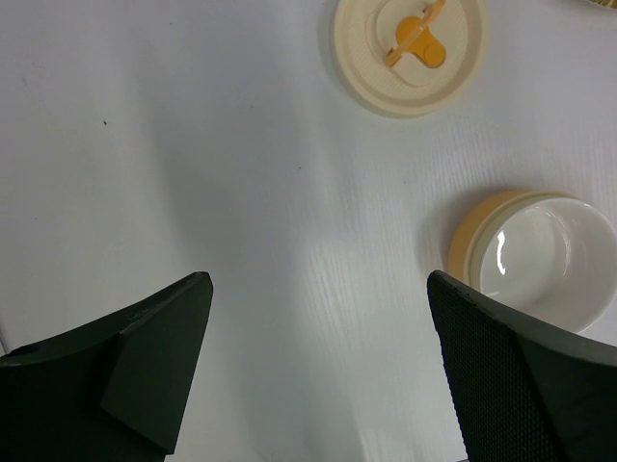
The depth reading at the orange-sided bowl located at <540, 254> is 309 mm.
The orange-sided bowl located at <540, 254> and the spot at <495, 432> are 263 mm apart.
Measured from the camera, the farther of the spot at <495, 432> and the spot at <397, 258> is the spot at <397, 258>.
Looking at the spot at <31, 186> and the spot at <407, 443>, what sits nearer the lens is the spot at <31, 186>.
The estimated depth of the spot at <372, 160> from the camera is 301 mm.
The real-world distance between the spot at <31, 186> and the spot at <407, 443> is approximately 388 mm.
